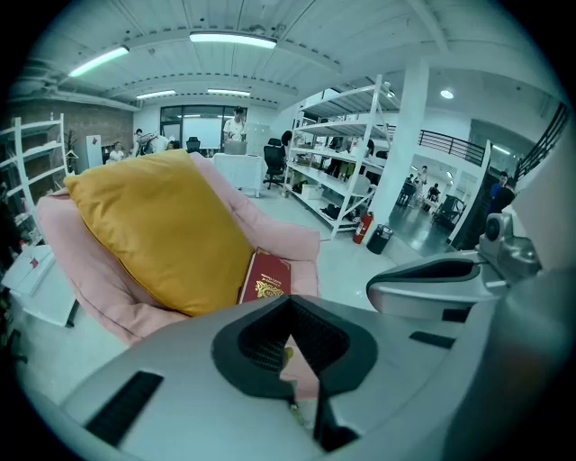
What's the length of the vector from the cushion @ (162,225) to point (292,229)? About 459 millimeters.
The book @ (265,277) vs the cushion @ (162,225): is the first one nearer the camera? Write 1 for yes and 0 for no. 0
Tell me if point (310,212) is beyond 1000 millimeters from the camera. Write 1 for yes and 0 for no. 1
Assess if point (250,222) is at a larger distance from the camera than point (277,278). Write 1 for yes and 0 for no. 1
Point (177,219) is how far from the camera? That's 262 millimeters.
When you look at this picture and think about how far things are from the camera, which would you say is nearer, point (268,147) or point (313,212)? Point (313,212) is closer.
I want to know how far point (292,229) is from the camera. Roughly 585 millimeters.
